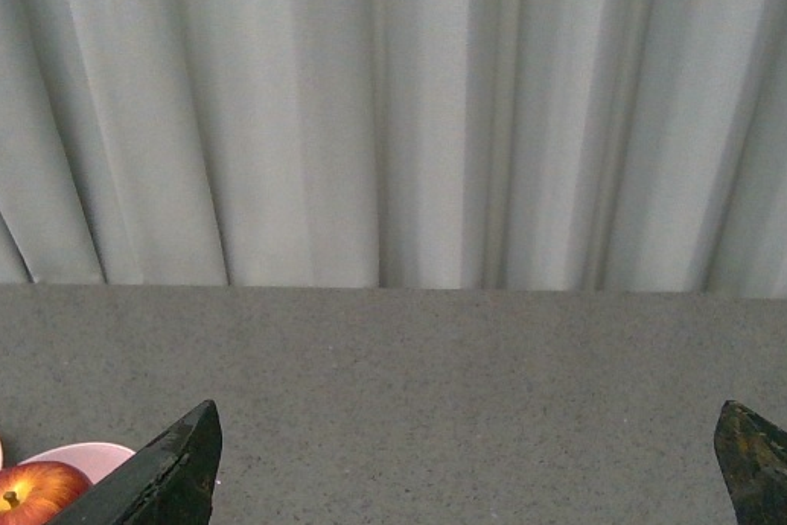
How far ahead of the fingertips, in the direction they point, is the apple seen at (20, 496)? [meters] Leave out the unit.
0.149

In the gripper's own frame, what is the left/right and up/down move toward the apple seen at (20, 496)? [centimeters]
left by 22.0, then down by 19.8

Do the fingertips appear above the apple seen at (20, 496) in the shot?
yes

